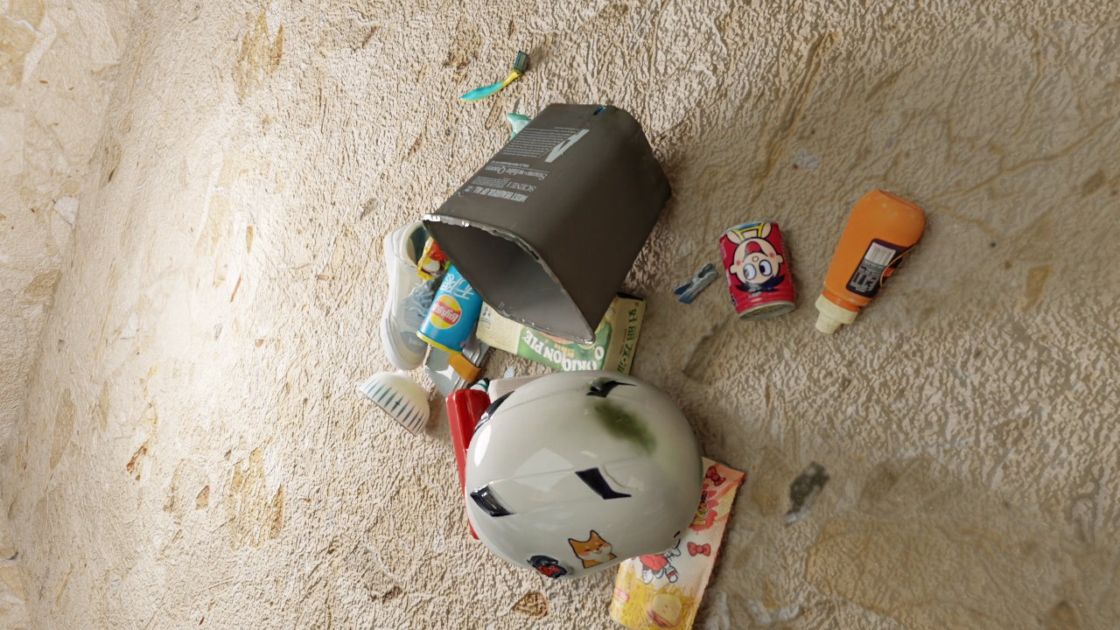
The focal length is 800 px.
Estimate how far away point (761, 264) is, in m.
0.82
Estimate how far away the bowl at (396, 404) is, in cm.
123.8
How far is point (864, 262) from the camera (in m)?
0.75
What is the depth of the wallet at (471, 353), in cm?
120.2
